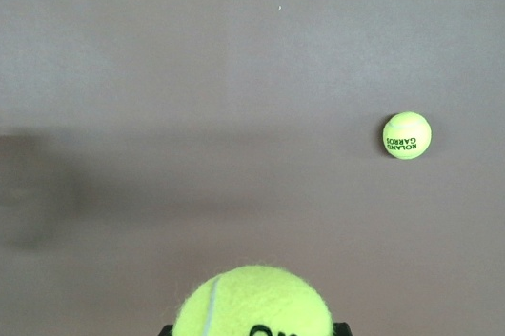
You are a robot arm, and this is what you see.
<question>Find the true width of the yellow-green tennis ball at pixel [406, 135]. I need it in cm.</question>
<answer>A gripper closing on the yellow-green tennis ball at pixel [406, 135] needs an opening of about 6.6 centimeters.</answer>
